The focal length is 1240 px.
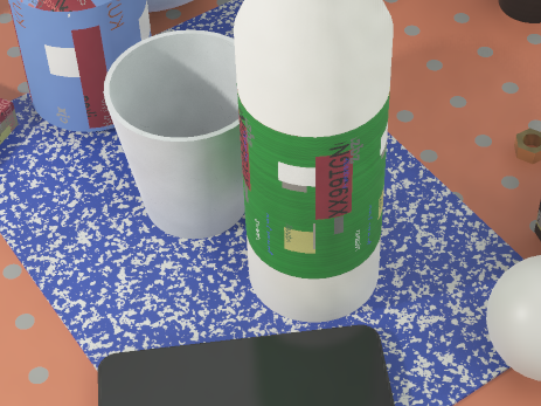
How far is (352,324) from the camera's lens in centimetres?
69.8

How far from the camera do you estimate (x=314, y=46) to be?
552 mm

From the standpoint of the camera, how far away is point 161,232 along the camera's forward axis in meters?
0.746

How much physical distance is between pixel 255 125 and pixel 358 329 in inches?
5.85

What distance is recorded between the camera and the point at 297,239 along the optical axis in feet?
2.119

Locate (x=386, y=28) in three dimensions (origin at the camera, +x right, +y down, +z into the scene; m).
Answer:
(0.054, -0.081, 0.572)

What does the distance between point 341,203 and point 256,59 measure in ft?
0.324

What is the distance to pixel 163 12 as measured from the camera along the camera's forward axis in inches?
34.78

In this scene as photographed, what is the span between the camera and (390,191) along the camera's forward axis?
76.3 centimetres

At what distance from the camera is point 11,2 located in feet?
2.427

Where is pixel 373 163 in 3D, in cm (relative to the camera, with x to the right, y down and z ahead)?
(5.2, -2.0, 62.1)

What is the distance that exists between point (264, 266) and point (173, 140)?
8.6 cm

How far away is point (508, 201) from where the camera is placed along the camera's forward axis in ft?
2.485

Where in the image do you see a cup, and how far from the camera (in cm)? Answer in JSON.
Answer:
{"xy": [181, 104], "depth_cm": 74.9}
